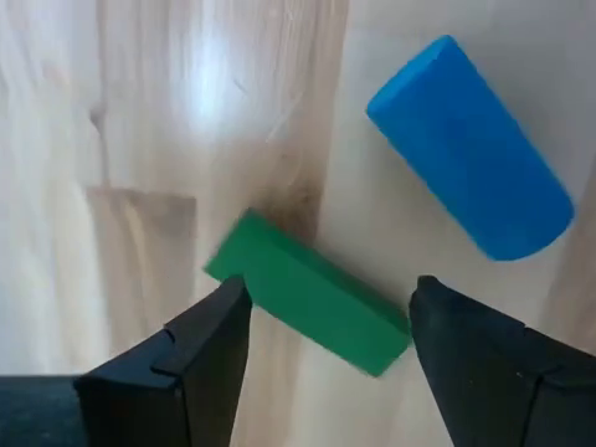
Would pushing the blue cylinder at (x=469, y=149) away from the flat green block at (x=307, y=293) send it rightward in this image?
Answer: yes
With x counting up from the image's left edge, would assigning the blue cylinder at (x=469, y=149)'s x to the flat green block at (x=307, y=293) by mistake give an x that is too small or too large?
Answer: too large
